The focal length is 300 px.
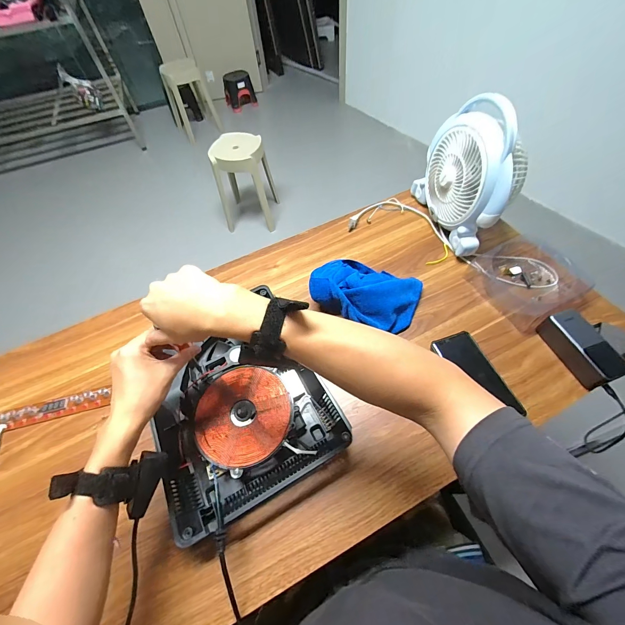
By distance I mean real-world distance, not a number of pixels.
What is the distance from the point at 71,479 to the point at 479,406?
16.00 inches

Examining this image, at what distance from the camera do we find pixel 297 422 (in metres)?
0.473

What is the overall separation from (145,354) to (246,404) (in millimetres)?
172

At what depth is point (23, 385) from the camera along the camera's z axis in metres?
0.586

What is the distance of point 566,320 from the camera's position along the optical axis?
552 mm

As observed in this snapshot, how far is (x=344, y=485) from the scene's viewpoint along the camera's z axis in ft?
1.507

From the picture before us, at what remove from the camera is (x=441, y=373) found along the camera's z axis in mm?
284

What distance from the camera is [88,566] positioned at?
29.6cm

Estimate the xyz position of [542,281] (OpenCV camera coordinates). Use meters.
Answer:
(0.476, -0.063, 0.630)

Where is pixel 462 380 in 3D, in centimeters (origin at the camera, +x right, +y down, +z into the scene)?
(14.0, 6.4, 28.4)

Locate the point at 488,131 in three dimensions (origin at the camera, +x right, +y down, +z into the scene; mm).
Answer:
(324, -332, 558)

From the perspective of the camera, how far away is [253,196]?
6.503 feet

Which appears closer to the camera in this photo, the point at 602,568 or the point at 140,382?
the point at 602,568

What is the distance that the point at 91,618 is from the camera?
0.289 metres

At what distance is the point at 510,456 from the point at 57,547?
413 millimetres

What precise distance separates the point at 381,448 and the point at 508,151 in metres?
0.559

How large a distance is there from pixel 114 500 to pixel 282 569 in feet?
0.805

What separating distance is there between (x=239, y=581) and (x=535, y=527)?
0.384 m

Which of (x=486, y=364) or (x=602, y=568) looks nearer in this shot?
(x=602, y=568)

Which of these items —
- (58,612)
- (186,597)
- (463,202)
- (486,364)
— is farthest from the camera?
(463,202)

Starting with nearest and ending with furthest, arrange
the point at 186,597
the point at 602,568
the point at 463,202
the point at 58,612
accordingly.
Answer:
the point at 602,568 < the point at 58,612 < the point at 186,597 < the point at 463,202

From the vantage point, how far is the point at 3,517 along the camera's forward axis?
0.477 meters
